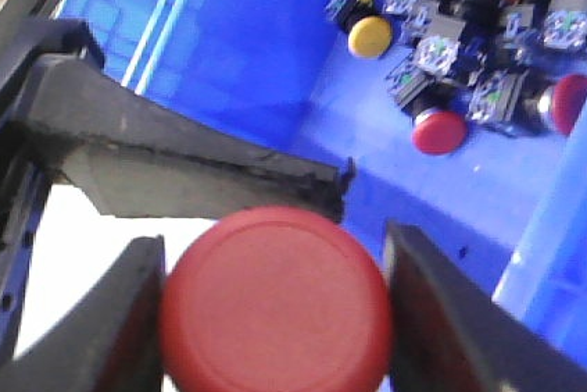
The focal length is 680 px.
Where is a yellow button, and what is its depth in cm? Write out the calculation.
Pixel: (369, 41)
Endpoints: (349, 37), (392, 37)
Apparent size = 392 − 349 = 43 px
Actual size ≈ 3.7 cm
Distance from the camera = focal length × actual size ÷ apparent size = 680 × 3.7 ÷ 43 = 58.5 cm
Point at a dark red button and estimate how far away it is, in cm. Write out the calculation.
Pixel: (573, 89)
Endpoints: (556, 125), (579, 74)
Apparent size = √((579 − 556)² + (125 − 74)²) = 56 px
Actual size ≈ 3.2 cm
Distance from the camera = focal length × actual size ÷ apparent size = 680 × 3.2 ÷ 56 = 38.9 cm
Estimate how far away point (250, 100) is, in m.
0.628
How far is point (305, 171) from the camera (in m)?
0.149
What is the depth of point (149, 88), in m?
0.583
